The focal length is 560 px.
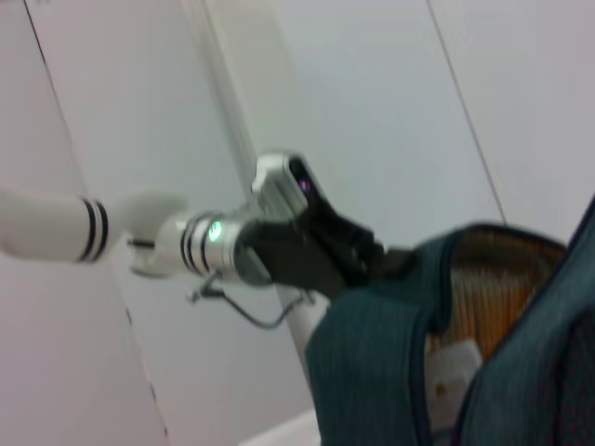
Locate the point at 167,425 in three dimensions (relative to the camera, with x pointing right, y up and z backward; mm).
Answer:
(-360, -531, -1504)

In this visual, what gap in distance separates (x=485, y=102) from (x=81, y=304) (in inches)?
46.74

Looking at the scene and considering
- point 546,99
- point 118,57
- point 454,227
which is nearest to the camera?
point 546,99

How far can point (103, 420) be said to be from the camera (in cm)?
147.0

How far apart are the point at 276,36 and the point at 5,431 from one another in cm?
115.6

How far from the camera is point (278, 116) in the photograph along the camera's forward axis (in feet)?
3.712

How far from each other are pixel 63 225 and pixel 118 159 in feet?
3.065

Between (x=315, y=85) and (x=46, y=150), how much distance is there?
0.736 metres

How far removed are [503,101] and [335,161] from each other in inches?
15.14

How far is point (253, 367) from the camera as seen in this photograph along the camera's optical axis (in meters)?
1.484

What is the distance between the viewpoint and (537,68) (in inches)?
23.64

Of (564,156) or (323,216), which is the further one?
(564,156)

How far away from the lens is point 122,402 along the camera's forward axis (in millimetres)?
1487

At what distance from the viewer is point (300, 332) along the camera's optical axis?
1379 millimetres

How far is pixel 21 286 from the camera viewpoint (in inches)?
56.97

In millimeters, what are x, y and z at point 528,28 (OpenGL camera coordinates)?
(235, 206, -595)

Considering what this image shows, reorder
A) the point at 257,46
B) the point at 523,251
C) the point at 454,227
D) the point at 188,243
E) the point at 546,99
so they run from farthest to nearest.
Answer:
the point at 257,46, the point at 454,227, the point at 546,99, the point at 188,243, the point at 523,251

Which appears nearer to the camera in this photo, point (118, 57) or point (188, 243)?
point (188, 243)

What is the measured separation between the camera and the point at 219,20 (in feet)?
4.065

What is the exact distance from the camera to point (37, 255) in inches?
18.20

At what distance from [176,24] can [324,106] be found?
587 millimetres

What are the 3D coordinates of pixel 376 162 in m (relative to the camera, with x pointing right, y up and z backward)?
(0.115, 0.099, -0.887)

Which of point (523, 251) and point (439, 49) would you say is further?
point (439, 49)
